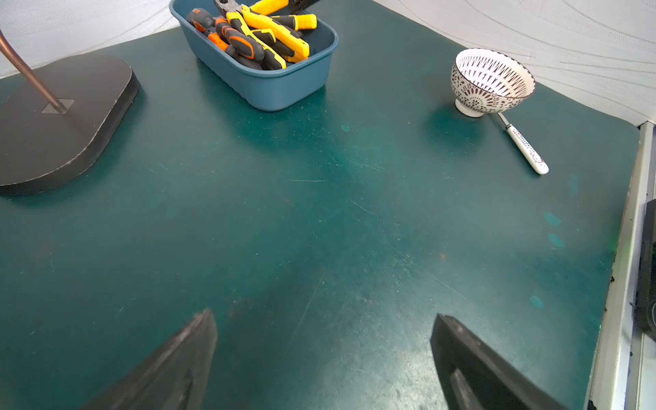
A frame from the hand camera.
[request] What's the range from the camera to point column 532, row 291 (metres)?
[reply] 0.231 m
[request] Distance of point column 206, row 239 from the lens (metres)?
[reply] 0.227 m
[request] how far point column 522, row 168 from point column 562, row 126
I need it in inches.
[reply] 5.7 in
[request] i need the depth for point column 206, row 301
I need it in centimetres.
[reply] 20.0 cm
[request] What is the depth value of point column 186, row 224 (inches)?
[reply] 9.2 in
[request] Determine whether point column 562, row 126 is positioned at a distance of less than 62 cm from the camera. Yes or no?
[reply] yes
